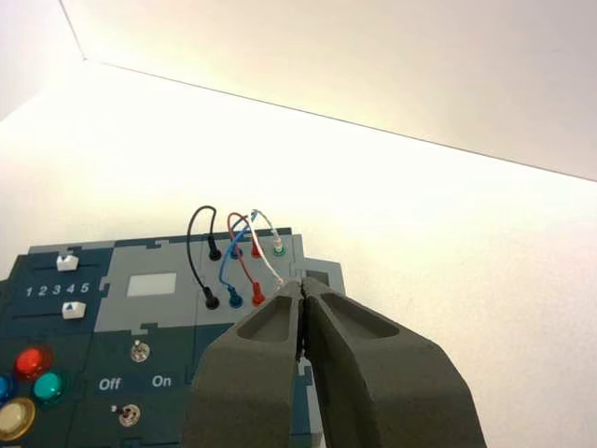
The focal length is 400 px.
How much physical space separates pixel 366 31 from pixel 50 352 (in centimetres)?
50.4

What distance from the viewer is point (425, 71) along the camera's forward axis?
509 millimetres

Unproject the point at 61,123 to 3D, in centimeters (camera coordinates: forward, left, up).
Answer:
(68.6, 42.5, 18.0)

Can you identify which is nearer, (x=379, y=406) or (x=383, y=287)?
(x=379, y=406)

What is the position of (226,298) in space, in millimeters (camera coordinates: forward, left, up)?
(390, 72, -73)

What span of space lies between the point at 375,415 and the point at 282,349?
22 millimetres

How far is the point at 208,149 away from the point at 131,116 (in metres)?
0.18

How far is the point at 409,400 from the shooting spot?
0.07 m

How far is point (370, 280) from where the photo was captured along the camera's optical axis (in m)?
0.49

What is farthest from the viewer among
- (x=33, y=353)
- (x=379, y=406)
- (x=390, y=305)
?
(x=390, y=305)

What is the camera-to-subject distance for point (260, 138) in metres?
0.64

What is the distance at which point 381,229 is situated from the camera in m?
0.53

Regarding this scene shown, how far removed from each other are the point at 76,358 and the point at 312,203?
0.34 metres

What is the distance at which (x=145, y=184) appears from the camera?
583 mm

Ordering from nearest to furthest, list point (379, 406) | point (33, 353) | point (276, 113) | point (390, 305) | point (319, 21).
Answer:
point (379, 406) → point (33, 353) → point (390, 305) → point (319, 21) → point (276, 113)

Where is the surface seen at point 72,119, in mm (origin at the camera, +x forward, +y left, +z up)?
(692, 408, 190)

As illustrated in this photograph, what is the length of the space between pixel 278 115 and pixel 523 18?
375mm

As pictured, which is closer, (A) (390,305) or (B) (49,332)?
(B) (49,332)

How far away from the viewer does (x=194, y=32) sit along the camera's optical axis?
629mm

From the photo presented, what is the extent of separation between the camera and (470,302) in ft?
1.53

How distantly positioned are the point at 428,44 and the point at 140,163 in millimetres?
441

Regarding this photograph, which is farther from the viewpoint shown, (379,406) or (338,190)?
(338,190)

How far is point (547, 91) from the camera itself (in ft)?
1.53
